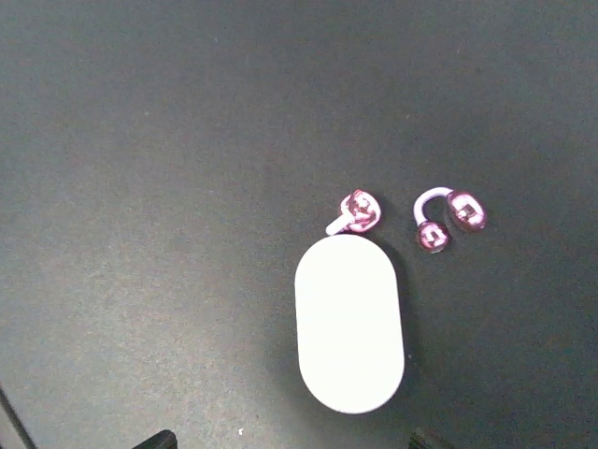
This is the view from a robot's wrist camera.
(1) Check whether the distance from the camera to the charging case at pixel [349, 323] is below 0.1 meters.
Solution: no
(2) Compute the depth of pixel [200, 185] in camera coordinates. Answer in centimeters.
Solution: 18.6
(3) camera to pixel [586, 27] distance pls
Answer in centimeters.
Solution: 19.5
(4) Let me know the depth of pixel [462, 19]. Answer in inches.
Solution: 7.8
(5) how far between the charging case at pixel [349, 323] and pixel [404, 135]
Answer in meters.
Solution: 0.089
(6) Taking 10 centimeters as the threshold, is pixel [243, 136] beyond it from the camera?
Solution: yes
